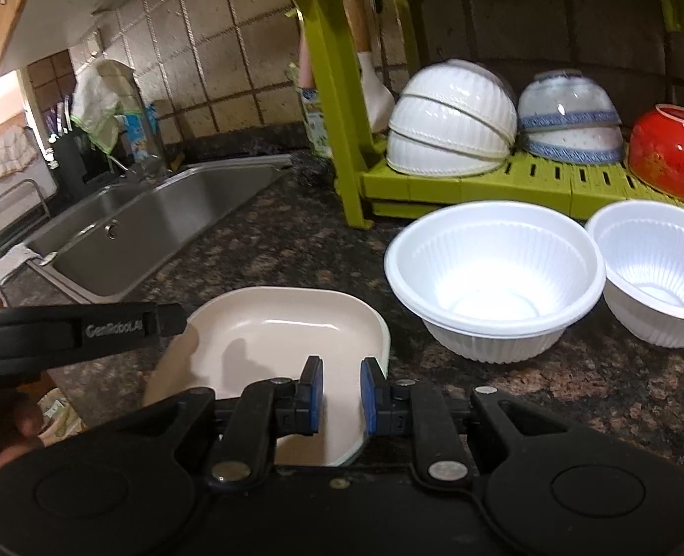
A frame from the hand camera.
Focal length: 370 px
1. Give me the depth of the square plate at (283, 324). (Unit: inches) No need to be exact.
~10 in
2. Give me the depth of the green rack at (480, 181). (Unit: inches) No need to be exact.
~12 in
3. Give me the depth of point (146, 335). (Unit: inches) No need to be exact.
~6 in
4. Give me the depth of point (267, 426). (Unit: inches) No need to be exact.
~3 in
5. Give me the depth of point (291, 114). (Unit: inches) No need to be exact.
~27 in
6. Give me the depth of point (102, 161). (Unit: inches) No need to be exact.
~39 in
